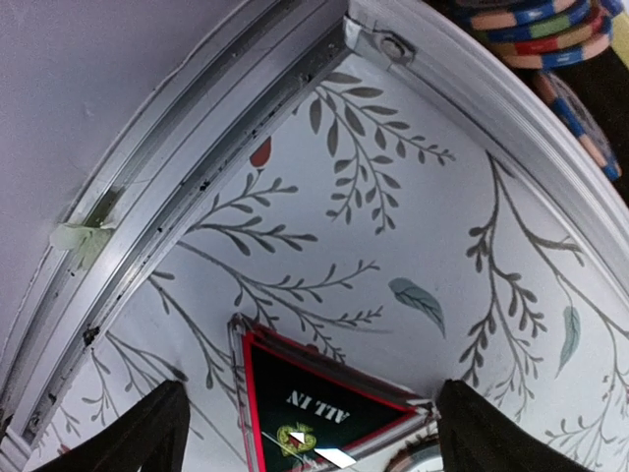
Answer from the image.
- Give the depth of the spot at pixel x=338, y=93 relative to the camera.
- Roughly 3.4 inches from the viewpoint.
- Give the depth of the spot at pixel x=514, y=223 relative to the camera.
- Roughly 3.5 inches from the viewpoint.
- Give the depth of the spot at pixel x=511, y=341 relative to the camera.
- Roughly 3.7 inches from the viewpoint.
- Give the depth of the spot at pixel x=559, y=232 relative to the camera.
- Roughly 3.5 inches from the viewpoint.
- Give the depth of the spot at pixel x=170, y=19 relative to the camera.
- Roughly 4.0 inches from the viewpoint.
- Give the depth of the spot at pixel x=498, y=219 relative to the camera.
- Roughly 3.5 inches from the viewpoint.
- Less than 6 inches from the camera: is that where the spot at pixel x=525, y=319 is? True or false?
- true
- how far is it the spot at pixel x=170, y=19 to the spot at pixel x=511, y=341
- My estimate is 6.6 inches.
